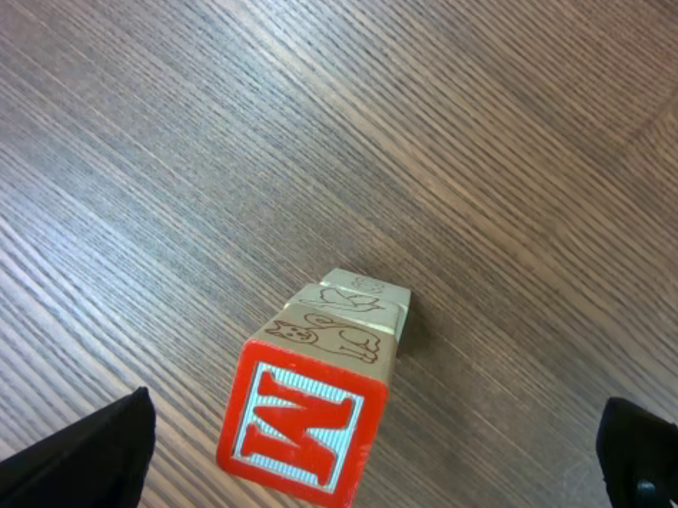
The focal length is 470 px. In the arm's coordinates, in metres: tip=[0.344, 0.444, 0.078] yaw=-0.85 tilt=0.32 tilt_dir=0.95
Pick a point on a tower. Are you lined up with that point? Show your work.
Tower: at (316, 379)
Going straight down, the gripper lands at: (375, 419)
Gap right in the image ~ -0.011 m
Gap up in the image ~ 0.010 m
Image right, in the arm's axes = (cos(yaw), sin(yaw)) = (cos(-0.85), sin(-0.85)) = (0.660, -0.751)
Image up, in the arm's axes = (-sin(yaw), cos(yaw)) = (0.751, 0.660)
Move = gap right * image right + gap up * image up = -0.011 * (0.660, -0.751) + 0.010 * (0.751, 0.660) = (0.000, 0.015) m
Goal = tip + move = (0.344, 0.444) + (0.000, 0.015) = (0.344, 0.459) m
Length of the move = sqrt(0.000**2 + 0.015**2) = 0.015 m
Lined up (within 0.02 m)? 0.015 < 0.02, so yes
